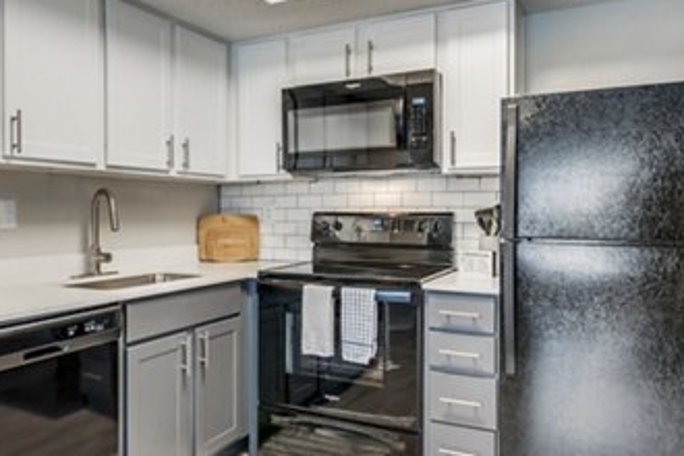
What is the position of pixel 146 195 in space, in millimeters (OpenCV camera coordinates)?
(-1082, -177, 3113)

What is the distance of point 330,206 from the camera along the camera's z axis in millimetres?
3409

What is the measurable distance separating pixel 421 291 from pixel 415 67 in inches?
45.9

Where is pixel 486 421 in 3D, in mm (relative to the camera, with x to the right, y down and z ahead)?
(561, 771, 2405)

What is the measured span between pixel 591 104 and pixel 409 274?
103 centimetres

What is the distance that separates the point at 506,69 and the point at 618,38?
664 millimetres

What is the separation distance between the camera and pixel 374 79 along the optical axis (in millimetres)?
2880

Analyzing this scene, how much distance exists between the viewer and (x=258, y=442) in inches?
111

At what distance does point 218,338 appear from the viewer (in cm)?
264

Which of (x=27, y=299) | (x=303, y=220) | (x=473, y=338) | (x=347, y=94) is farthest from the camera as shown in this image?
(x=303, y=220)

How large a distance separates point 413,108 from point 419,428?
4.72ft

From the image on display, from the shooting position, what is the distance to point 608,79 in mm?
3040

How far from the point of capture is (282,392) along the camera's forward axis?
2.77 meters

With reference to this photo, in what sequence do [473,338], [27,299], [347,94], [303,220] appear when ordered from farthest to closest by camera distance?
[303,220] → [347,94] → [473,338] → [27,299]

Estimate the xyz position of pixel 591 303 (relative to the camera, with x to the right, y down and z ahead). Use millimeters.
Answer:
(834, 256, 2081)

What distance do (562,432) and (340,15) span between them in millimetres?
2127

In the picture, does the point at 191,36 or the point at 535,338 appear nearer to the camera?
the point at 535,338

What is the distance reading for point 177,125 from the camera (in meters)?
2.93

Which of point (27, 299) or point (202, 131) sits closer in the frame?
point (27, 299)

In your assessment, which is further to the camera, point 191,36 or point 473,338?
point 191,36

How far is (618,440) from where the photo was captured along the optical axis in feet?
6.76

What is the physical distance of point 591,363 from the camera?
82.3 inches

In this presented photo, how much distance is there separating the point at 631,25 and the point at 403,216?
1424mm
